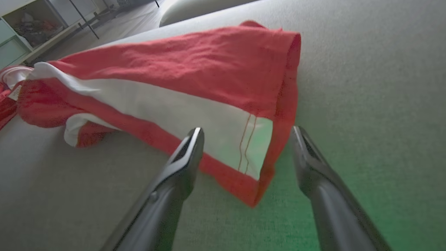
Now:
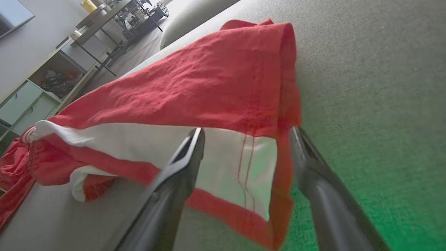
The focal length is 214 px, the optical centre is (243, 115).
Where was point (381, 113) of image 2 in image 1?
[351, 122]
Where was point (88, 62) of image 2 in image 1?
[72, 17]
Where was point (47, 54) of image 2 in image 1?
out of view
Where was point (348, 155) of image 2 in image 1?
[321, 147]
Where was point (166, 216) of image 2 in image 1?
on the gripper
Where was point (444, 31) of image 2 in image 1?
[410, 74]
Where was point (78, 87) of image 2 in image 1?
[54, 39]
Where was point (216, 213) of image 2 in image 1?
[210, 171]
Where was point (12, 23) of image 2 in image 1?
out of view
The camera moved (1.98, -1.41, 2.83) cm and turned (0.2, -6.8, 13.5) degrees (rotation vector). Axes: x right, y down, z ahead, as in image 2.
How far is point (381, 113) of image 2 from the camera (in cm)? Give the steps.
In image 1: (351, 122)
Lens distortion: small
With the camera's turn undone = (351, 122) rotated by (-0.2, 6.8, -13.5) degrees = (383, 93)
Parallax in y = 93 − 113 = -20 px
Pixels from centre = 93 − 115 = -22 px
Depth = (focal length × move down − pixels from centre × move ahead) ÷ parallax = (214 × (-1.41) − (-22) × 2.83) ÷ (-20) = (-301.74 − (-62.26)) ÷ (-20) = -239.48 ÷ (-20) = 12.0 cm
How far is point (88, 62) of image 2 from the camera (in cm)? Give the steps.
In image 1: (72, 17)
Lens distortion: too large to triangulate
Depth ≈ 243.0 cm
